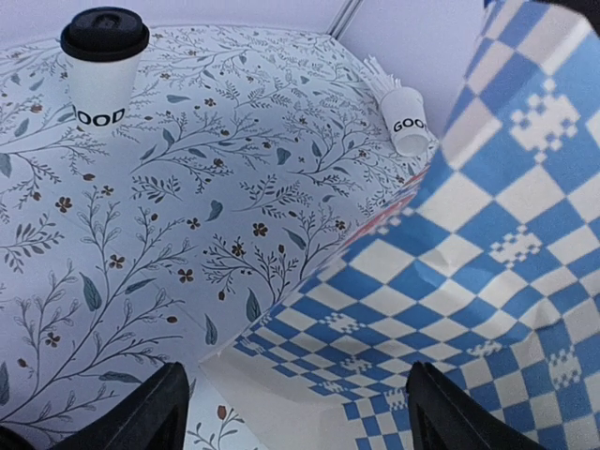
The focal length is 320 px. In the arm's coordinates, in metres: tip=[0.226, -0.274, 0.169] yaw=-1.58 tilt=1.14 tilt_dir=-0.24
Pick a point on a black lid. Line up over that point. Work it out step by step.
Black lid: pixel (100, 35)
Where the gripper would land: (204, 401)
Offset right in the picture ≈ -0.169 m
Offset up in the picture ≈ 0.241 m
Picture right, in the arm's axes = (cos(yaw), sin(yaw)) = (cos(-1.58), sin(-1.58)) = (-0.009, -1.000)
Picture up, in the arm's axes = (-sin(yaw), cos(yaw)) = (1.000, -0.009)
Move = offset right * picture right + offset up * picture up = -0.169 * (-0.009, -1.000) + 0.241 * (1.000, -0.009) = (0.243, 0.167) m
Target = tip + move = (0.226, -0.274) + (0.243, 0.167) = (0.469, -0.107) m
Distance to move = sqrt(0.243^2 + 0.167^2) = 0.295 m
Already lined up (within 0.02 m)? 0.295 >= 0.02, so no
